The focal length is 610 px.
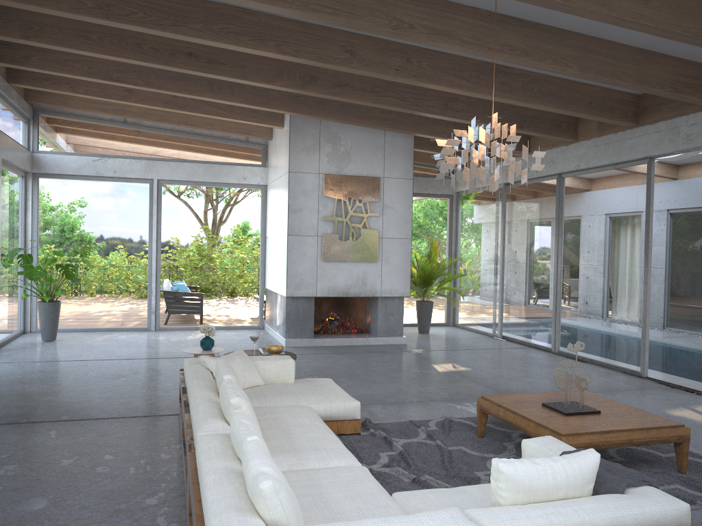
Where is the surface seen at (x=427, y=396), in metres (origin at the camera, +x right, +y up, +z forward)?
(0.79, -1.39, 6.32)

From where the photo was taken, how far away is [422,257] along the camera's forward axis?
36.4ft

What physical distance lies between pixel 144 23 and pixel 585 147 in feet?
19.4

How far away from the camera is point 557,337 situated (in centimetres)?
927

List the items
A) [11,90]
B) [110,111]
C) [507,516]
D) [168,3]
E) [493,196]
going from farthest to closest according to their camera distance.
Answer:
1. [493,196]
2. [110,111]
3. [11,90]
4. [168,3]
5. [507,516]

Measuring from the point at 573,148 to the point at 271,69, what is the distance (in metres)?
4.44

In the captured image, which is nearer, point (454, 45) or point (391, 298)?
point (454, 45)

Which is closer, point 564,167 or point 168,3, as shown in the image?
point 168,3

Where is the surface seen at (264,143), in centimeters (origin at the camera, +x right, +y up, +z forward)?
(-161, 222, 1130)

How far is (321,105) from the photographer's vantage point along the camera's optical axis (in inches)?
345

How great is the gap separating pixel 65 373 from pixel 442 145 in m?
5.37

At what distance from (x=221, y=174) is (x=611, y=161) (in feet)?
21.4

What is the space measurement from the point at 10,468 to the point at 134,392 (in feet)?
7.09

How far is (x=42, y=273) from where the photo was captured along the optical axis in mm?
9657

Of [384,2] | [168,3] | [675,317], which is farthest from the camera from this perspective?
[675,317]

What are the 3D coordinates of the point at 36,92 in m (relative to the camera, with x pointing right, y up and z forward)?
(-4.99, 2.70, 9.65)

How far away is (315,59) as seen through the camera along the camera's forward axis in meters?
6.33

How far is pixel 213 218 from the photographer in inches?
435

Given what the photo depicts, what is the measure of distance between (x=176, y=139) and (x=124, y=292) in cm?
285

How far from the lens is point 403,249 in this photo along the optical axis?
9.84m

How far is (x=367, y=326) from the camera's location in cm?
1037

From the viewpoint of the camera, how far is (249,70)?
7.29 m

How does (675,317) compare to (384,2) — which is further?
(675,317)
